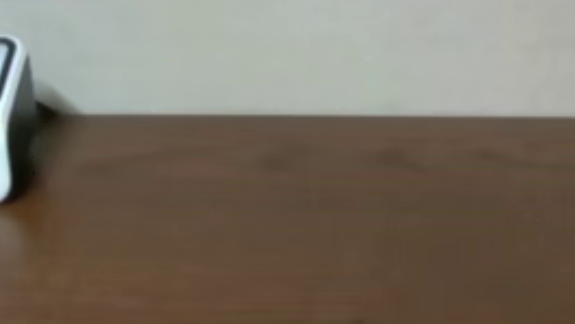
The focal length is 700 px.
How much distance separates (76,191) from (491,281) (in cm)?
28.3

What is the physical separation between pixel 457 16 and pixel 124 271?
1.112 ft

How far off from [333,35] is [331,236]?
20.4cm

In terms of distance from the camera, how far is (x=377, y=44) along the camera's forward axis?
0.589 m

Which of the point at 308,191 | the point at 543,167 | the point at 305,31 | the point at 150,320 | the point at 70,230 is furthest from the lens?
the point at 305,31

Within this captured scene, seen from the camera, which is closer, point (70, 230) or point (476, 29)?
point (70, 230)

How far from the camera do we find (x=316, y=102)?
61.1 centimetres

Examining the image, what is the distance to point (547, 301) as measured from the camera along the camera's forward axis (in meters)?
0.394

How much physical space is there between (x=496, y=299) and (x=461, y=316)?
2.7 centimetres

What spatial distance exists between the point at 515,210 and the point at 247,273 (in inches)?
7.53

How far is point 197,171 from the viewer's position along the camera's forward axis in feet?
1.713

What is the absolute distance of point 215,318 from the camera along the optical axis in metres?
0.371

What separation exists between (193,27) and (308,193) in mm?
181

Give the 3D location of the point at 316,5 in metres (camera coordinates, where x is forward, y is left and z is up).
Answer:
(0.574, -0.021, 0.124)

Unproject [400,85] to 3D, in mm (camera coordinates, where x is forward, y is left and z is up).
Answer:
(605, -93, 63)

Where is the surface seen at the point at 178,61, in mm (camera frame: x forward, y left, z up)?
(592, 93, 84)

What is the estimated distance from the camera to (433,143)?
0.572 meters

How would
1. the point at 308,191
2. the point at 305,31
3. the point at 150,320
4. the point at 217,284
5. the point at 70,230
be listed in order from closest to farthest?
the point at 150,320 < the point at 217,284 < the point at 70,230 < the point at 308,191 < the point at 305,31

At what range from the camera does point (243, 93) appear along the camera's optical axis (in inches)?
23.85

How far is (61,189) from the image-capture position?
0.494 metres

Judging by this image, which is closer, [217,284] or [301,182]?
[217,284]

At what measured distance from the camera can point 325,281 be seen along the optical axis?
1.325 feet

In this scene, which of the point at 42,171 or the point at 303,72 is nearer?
the point at 42,171
